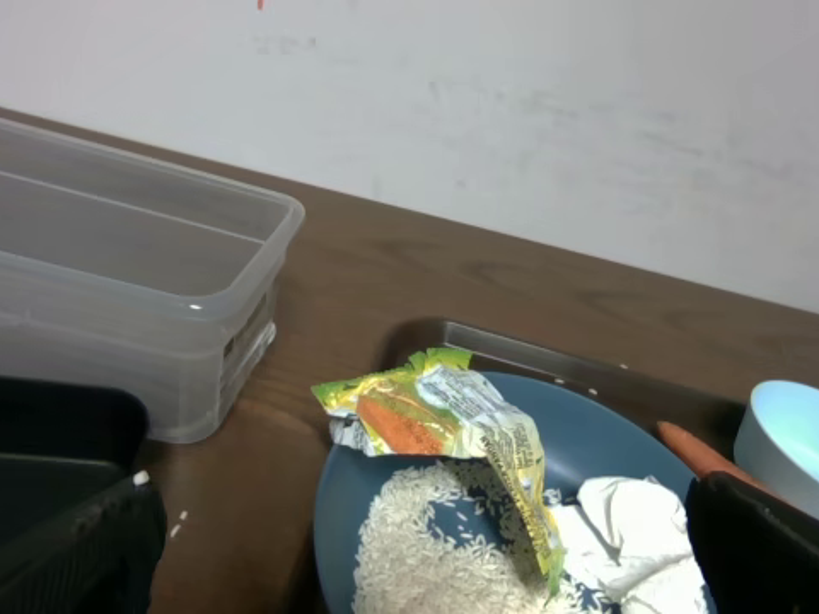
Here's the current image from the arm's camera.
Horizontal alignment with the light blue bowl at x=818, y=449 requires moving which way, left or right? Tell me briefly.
Pretty sure it's right.
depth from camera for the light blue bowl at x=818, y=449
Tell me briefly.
About 39.1 cm.
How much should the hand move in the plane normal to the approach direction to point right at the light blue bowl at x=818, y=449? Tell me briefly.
Shift 27.6 cm right and 19.0 cm down.
